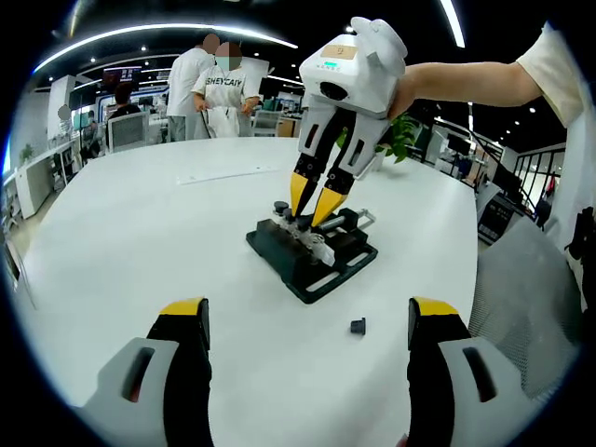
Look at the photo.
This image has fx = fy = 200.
i need the depth for the stopper @ column 358, row 327
A rough figure will do.

It's roughly 167 millimeters from the lens.

closer to camera: point column 155, row 274 or point column 175, row 249?

Pretty sure it's point column 155, row 274.

What's the camera's distance to the vise @ column 312, row 251? A rough figure will do.

Somewhere near 213 millimeters.

How far away does point column 162, row 263 sit from the point where this was shot? A rough figure will do.

Roughly 199 millimeters.

